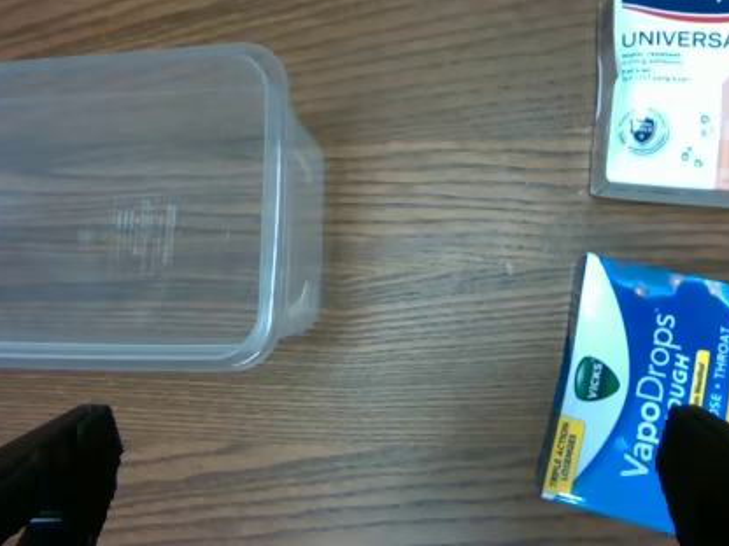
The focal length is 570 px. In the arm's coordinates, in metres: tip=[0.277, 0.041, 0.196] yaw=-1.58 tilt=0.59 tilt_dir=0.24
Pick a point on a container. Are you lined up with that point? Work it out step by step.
Container: at (76, 196)
Where the gripper would land: (447, 350)
Offset right in the picture ≈ -0.229 m
Offset up in the picture ≈ 0.089 m
Picture right, in the arm's axes = (cos(yaw), sin(yaw)) = (cos(-1.58), sin(-1.58)) = (-0.009, -1.000)
Picture up, in the arm's axes = (-sin(yaw), cos(yaw)) = (1.000, -0.009)
Move = offset right × picture right + offset up × picture up = -0.229 × (-0.009, -1.000) + 0.089 × (1.000, -0.009) = (0.091, 0.228) m
Target = tip + move = (0.277, 0.041) + (0.091, 0.228) = (0.368, 0.269) m
Distance to move = √(0.091² + 0.228²) = 0.245 m
Lined up (within 0.02 m)? 0.245 ≥ 0.02, so no
